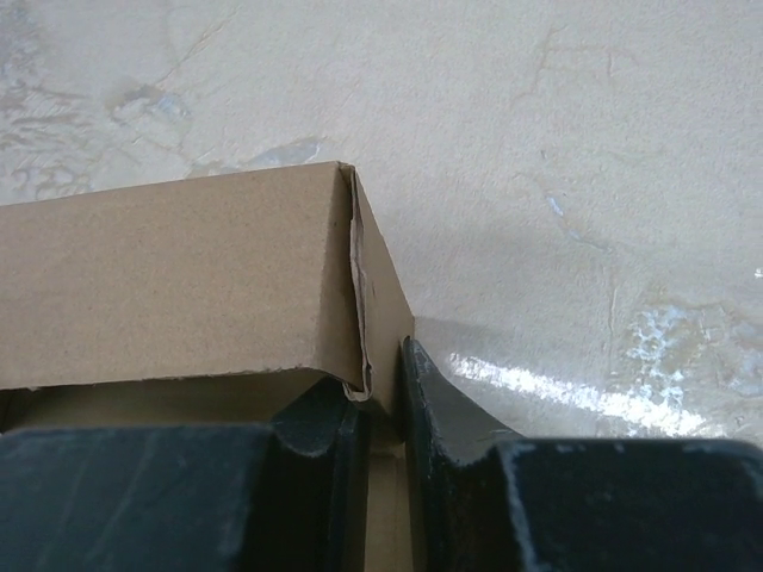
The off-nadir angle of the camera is 21 degrees.
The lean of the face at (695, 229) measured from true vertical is 90 degrees.
